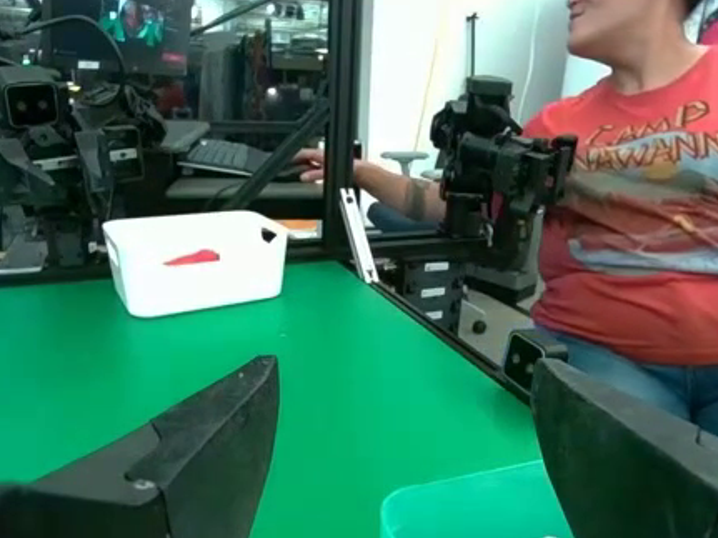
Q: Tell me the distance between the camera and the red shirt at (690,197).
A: 663 mm
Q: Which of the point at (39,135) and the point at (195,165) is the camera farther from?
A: the point at (195,165)
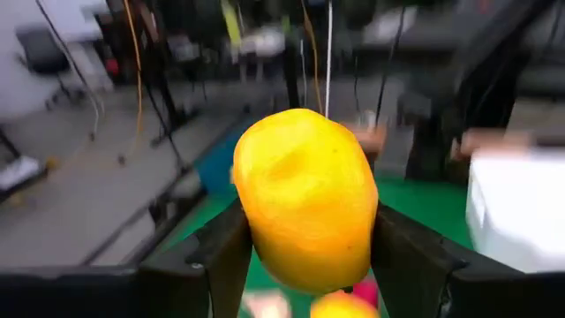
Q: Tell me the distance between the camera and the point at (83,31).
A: 3017 mm
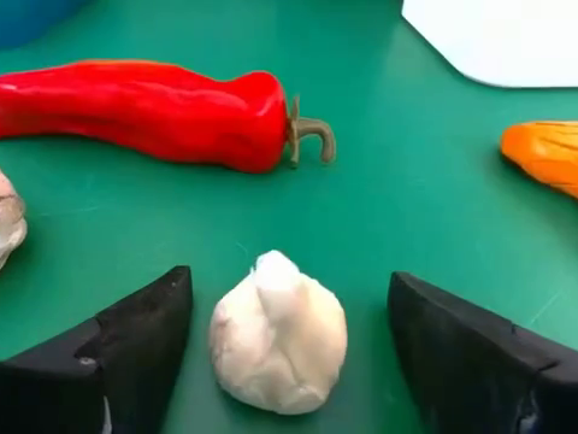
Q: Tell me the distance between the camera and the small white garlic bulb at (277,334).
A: 77 mm
